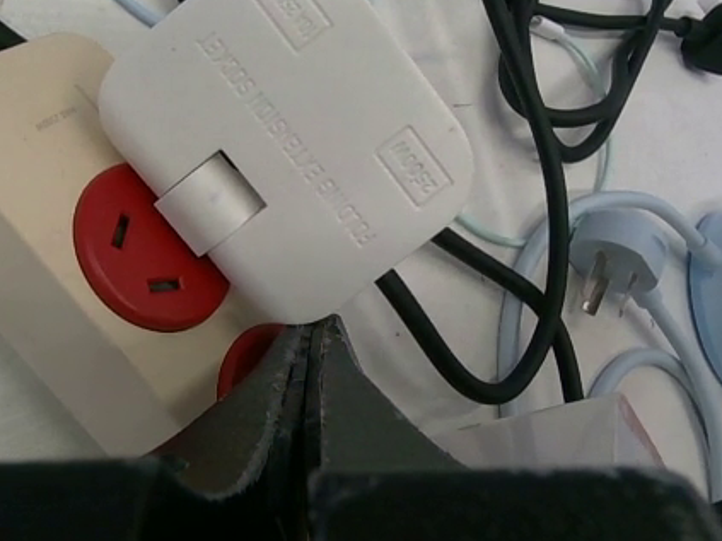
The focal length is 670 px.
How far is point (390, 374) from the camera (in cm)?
20.7
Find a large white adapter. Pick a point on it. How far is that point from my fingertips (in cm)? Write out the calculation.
Where the fingertips would meet: at (315, 329), depth ≈ 14.8 cm
Large white adapter: at (294, 144), depth ≈ 12.5 cm
Forward = object depth − fingertip depth = 12.5 − 14.8 = -2.3 cm
Right of the fingertips ≈ -0.3 cm
Down from the fingertips ≈ -3.8 cm
Straight-line distance = √(forward² + right² + down²) = √((-2.3)² + (-0.3)² + (-3.8)²) = 4.5 cm
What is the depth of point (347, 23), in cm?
12.1
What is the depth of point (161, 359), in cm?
12.8
